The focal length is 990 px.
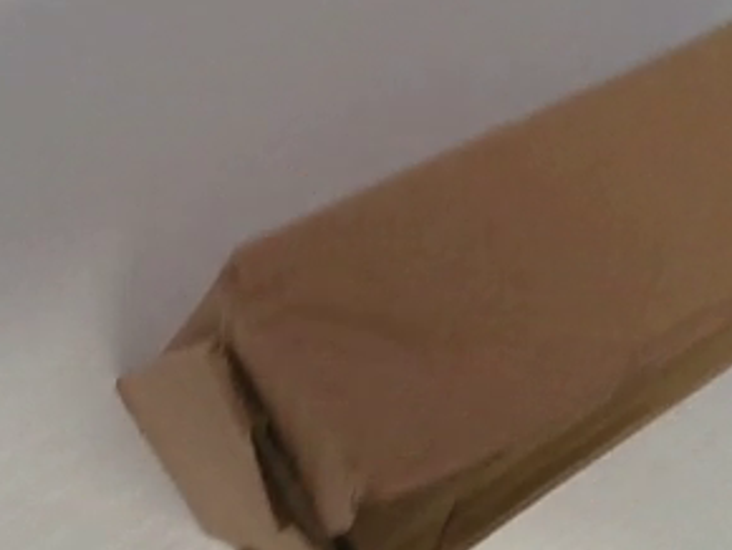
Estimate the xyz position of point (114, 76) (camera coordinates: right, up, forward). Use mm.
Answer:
(-56, 44, 222)

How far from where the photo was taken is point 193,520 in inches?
8.53

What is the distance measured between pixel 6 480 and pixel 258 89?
105 millimetres

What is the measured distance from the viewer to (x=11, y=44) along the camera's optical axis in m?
0.214

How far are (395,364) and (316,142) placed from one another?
0.121 meters

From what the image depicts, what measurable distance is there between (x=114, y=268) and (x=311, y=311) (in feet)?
0.346

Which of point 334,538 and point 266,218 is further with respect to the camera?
point 266,218

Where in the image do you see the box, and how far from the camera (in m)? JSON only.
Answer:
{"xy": [551, 298], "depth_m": 0.136}

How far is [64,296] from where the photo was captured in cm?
21.2

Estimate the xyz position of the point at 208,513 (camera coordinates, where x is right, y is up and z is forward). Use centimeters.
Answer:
(-3.2, -4.8, 19.8)

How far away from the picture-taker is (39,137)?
0.214 m

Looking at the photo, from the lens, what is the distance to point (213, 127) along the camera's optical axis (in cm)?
22.9

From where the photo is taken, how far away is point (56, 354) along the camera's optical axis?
210mm

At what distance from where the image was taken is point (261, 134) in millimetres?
233

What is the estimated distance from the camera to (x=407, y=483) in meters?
0.124

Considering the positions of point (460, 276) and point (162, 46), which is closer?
point (460, 276)

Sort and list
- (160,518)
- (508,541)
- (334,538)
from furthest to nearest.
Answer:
(508,541), (160,518), (334,538)
